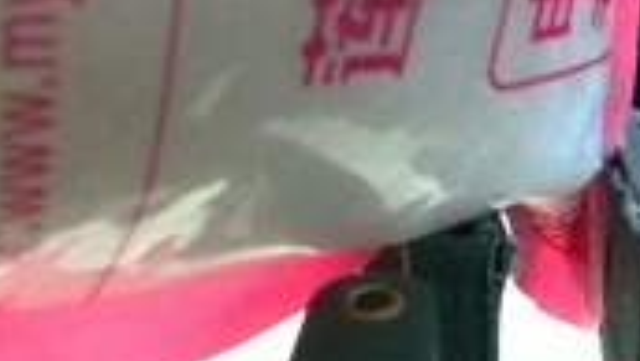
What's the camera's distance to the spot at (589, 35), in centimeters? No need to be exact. 7 cm
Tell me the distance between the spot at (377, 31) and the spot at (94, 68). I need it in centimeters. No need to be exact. 2 cm
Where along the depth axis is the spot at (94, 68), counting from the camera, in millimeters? 54 mm
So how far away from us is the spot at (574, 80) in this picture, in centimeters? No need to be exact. 7 cm
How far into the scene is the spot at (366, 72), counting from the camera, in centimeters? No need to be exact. 6 cm
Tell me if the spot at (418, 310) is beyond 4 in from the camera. No
